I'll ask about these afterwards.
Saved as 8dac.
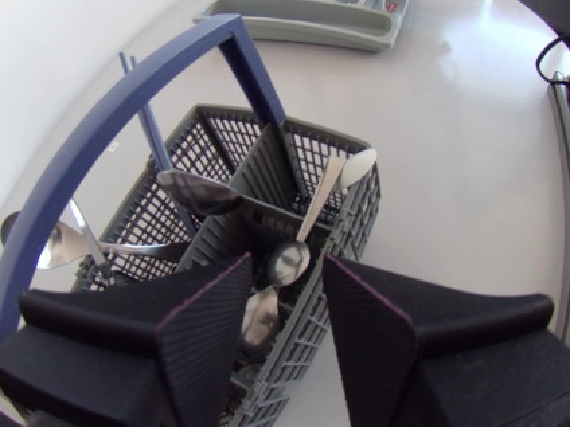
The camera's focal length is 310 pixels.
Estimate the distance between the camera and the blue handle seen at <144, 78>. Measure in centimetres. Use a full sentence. From the lens, the blue handle seen at <144, 78> is about 10 cm away.
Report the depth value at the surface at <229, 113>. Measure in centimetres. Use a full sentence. The distance between the lens and the surface at <229, 113> is 22 cm.
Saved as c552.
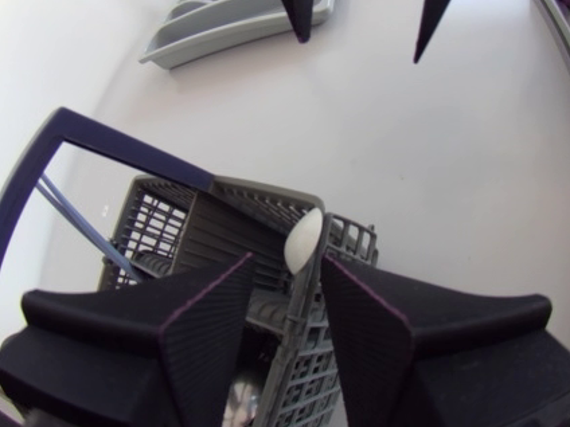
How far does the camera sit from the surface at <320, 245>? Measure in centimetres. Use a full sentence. In camera coordinates, the surface at <320, 245> has a depth of 12 cm.
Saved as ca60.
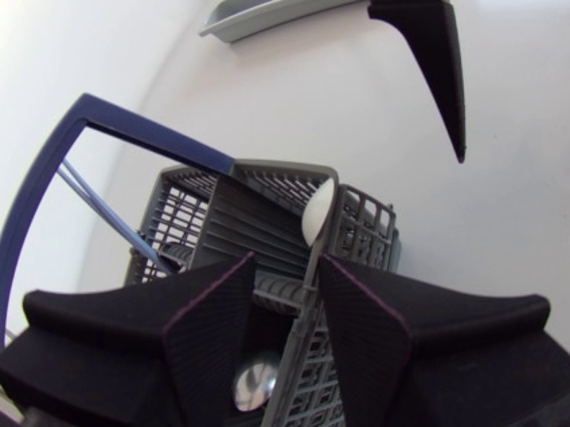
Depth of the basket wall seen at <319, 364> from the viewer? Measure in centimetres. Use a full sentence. The basket wall seen at <319, 364> sits 13 cm from the camera.
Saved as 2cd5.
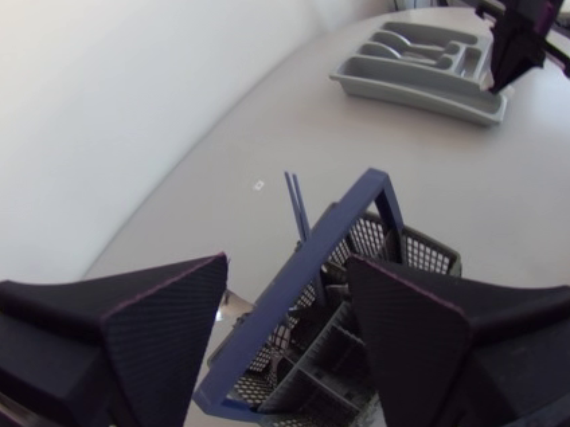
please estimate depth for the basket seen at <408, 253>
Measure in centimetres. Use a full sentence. The basket seen at <408, 253> sits 31 cm from the camera.
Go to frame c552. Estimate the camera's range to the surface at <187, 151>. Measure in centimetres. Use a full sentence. The range from the camera to the surface at <187, 151> is 37 cm.
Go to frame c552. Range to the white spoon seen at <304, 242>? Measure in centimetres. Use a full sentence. The distance between the camera and the white spoon seen at <304, 242> comes out to 12 cm.
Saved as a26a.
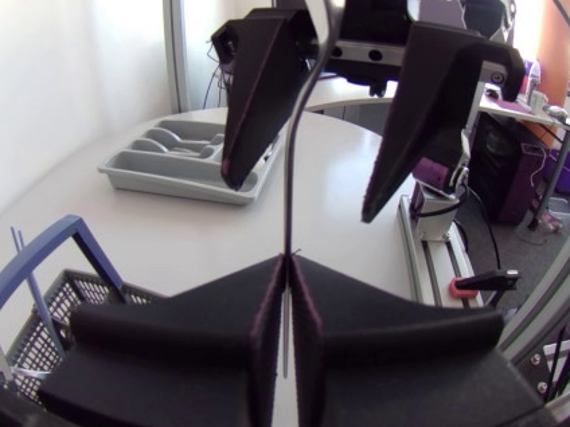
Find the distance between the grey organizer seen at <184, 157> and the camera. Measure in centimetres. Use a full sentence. From the viewpoint of this photo, the grey organizer seen at <184, 157> is 60 cm away.
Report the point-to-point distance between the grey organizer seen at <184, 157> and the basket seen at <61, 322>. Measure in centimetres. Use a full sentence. The distance of the grey organizer seen at <184, 157> from the basket seen at <61, 322> is about 44 cm.
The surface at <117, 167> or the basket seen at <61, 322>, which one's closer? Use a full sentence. Out of the basket seen at <61, 322> and the surface at <117, 167>, closest to the camera is the basket seen at <61, 322>.
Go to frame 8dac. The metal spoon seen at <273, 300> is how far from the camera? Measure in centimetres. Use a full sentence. The distance from the camera to the metal spoon seen at <273, 300> is 16 cm.
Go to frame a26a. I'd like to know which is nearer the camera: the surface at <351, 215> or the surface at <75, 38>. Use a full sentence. Between the surface at <351, 215> and the surface at <75, 38>, the one that comes first in depth is the surface at <351, 215>.
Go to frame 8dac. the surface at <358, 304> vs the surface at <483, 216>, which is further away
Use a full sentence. Checking the surface at <358, 304> against the surface at <483, 216>, the farther from the camera turns out to be the surface at <483, 216>.
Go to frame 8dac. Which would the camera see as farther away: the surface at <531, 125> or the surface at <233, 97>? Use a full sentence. Comparing how far the surface at <531, 125> and the surface at <233, 97> are from the camera, the farther is the surface at <233, 97>.
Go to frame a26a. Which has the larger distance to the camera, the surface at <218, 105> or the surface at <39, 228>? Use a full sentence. Comparing the surface at <39, 228> and the surface at <218, 105>, the more distant object is the surface at <218, 105>.
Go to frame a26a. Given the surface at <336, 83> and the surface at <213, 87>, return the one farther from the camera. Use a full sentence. Between the surface at <336, 83> and the surface at <213, 87>, the one lying at greater depth is the surface at <213, 87>.
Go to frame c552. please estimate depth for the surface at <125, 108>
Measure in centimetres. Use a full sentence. The range from the camera to the surface at <125, 108> is 53 cm.
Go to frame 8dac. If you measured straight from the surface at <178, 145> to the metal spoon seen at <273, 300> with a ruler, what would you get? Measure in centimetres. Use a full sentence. The straight-line distance between the surface at <178, 145> and the metal spoon seen at <273, 300> is 14 cm.
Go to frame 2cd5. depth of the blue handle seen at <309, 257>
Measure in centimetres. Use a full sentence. Relative to the camera, the blue handle seen at <309, 257> sits at a depth of 19 cm.
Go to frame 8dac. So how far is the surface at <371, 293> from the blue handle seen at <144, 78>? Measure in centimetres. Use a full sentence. The distance from the surface at <371, 293> to the blue handle seen at <144, 78> is 11 cm.
